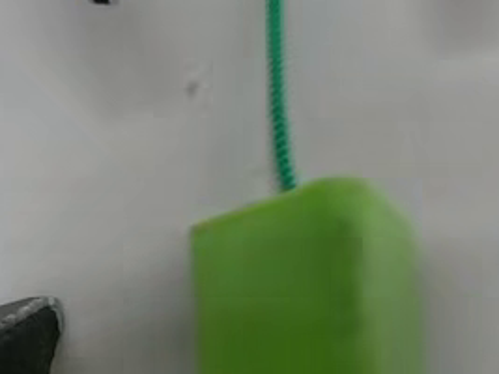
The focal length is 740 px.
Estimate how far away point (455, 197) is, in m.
0.109
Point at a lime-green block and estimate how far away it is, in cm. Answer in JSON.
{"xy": [307, 287], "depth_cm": 8.8}
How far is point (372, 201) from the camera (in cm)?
9.2
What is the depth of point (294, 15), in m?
0.113
